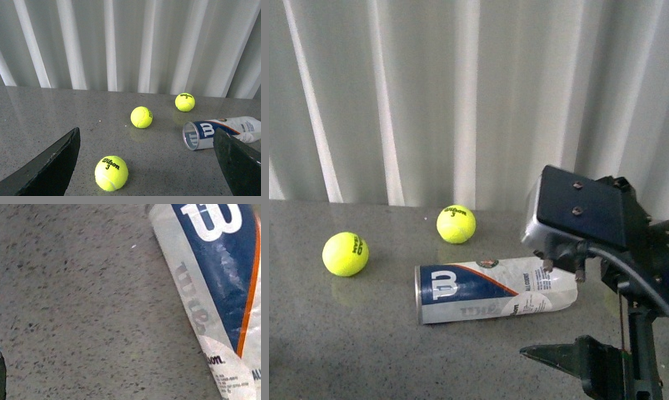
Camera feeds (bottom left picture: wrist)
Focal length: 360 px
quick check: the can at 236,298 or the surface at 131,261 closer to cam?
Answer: the can at 236,298
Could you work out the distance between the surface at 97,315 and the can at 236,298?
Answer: around 3.9 in
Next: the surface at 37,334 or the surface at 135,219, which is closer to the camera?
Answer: the surface at 37,334
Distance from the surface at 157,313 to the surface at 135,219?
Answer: around 3.1 in
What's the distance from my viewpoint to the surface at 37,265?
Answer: around 10.0 in
